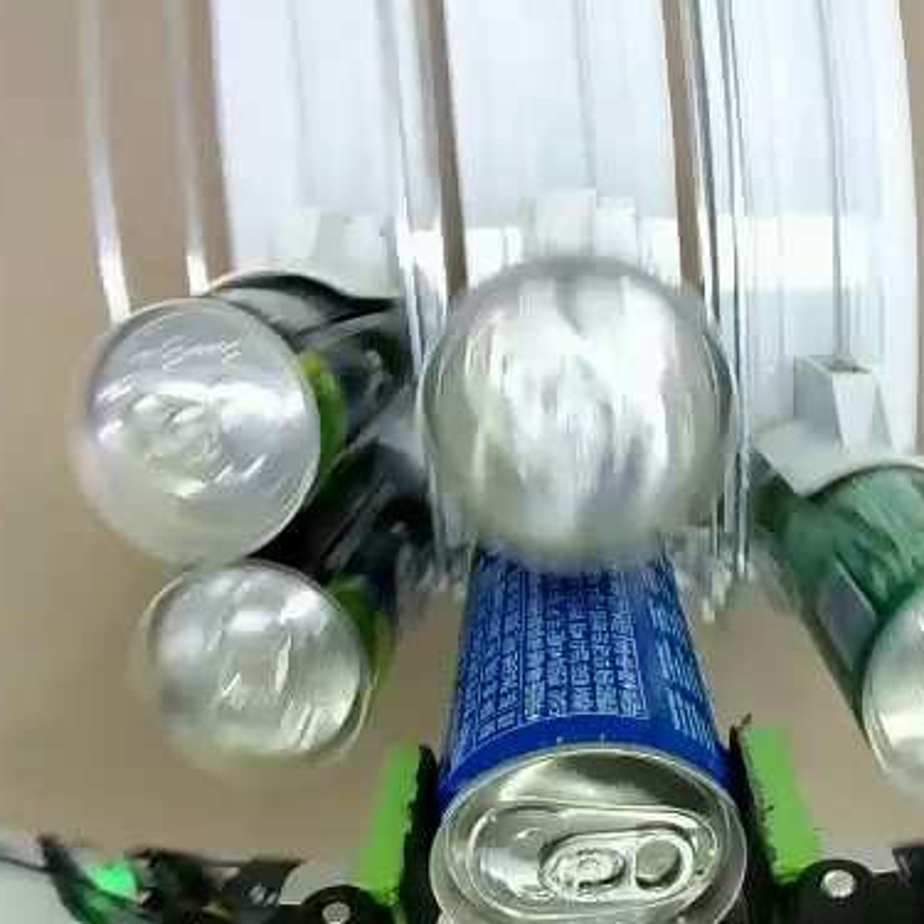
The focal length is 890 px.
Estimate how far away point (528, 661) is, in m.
0.146
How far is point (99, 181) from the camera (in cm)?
26.4
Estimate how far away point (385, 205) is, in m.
0.258
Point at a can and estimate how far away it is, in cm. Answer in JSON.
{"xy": [592, 846], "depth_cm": 12.4}
